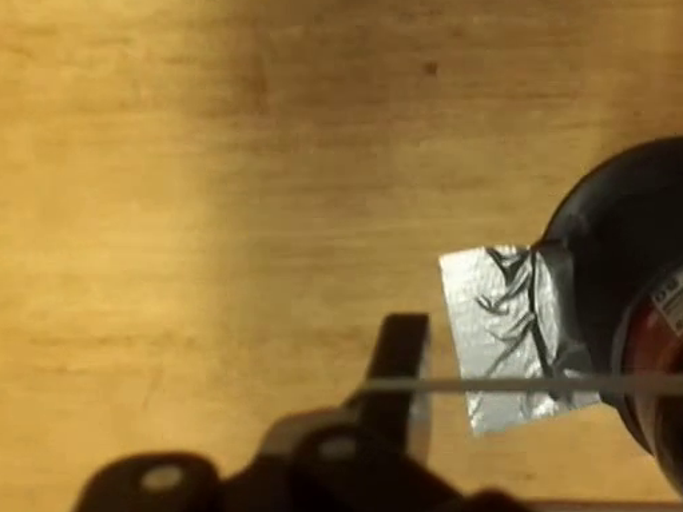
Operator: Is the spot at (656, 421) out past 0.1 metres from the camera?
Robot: yes
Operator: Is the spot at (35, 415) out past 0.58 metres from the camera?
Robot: no
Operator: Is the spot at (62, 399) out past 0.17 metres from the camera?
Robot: yes
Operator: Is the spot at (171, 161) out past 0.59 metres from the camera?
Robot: no
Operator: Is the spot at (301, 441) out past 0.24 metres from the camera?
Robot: no
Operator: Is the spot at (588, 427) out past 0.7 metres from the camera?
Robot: no
